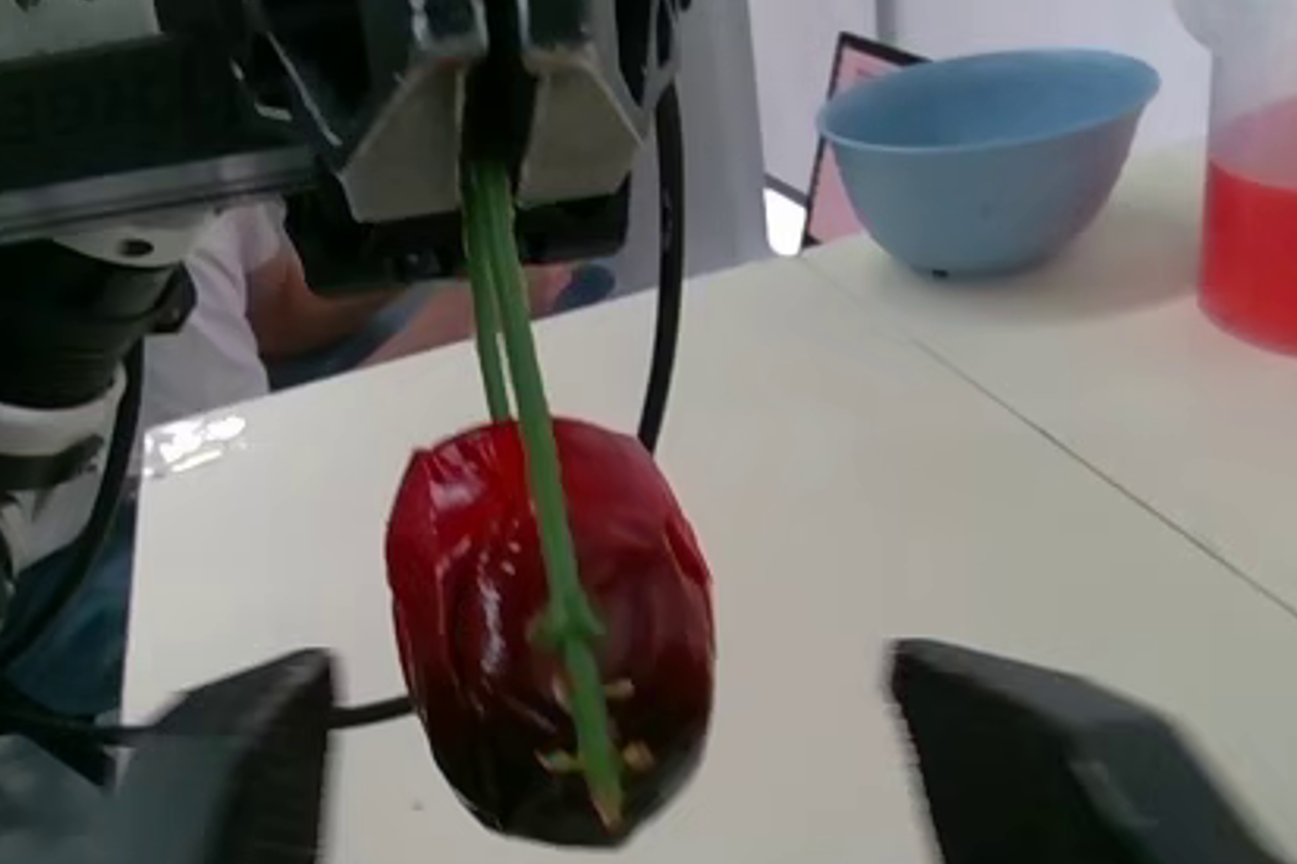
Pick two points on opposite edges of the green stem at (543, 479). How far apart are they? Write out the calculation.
Actual span: about 4.8 cm
Edges: (479, 164), (615, 825)
Span in pixels = sqrt((615 - 479)^2 + (825 - 164)^2) = 675 px
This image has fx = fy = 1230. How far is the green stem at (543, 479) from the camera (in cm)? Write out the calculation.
Depth = focal length * actual span / span in pixels = 1230 * 4.8 / 675 = 8.7 cm
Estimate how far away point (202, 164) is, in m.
0.143
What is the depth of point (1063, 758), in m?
0.075
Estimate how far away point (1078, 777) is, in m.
0.072
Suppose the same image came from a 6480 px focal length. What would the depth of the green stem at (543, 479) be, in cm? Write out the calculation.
Depth = focal length * actual span / span in pixels = 6480 * 4.8 / 675 = 46.1 cm
